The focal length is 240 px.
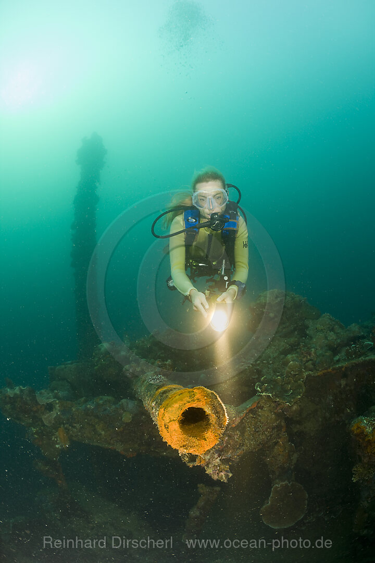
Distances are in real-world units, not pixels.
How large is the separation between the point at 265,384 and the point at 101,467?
311 cm

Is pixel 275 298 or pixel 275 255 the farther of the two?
pixel 275 255

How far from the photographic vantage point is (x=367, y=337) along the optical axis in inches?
177

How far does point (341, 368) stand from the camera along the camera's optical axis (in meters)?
3.28

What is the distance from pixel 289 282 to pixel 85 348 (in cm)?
4285

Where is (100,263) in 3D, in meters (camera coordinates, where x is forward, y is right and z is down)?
(11.63, -4.15, -0.85)

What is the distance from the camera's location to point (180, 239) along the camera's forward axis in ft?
13.5

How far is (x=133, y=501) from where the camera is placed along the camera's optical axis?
3.60m

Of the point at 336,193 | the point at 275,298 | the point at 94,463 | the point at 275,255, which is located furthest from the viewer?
the point at 336,193

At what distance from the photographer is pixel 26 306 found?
51844 millimetres

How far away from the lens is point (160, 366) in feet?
14.5

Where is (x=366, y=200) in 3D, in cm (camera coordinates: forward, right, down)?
(6475, 4734, -2143)

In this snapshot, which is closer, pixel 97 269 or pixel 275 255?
pixel 275 255

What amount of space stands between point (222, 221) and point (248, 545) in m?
4.37

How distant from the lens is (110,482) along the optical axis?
3877 millimetres

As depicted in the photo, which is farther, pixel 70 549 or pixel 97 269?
pixel 97 269

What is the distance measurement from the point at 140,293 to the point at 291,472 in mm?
7350

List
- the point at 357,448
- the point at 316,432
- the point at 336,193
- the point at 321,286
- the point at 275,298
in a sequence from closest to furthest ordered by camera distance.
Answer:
the point at 357,448, the point at 316,432, the point at 275,298, the point at 321,286, the point at 336,193

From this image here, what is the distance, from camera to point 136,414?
144 inches

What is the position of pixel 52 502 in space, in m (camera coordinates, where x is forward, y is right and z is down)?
(4.12, -2.27, 3.71)

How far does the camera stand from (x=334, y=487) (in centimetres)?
300

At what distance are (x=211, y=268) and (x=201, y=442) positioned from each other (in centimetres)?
322

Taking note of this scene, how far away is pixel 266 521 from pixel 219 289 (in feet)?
10.1
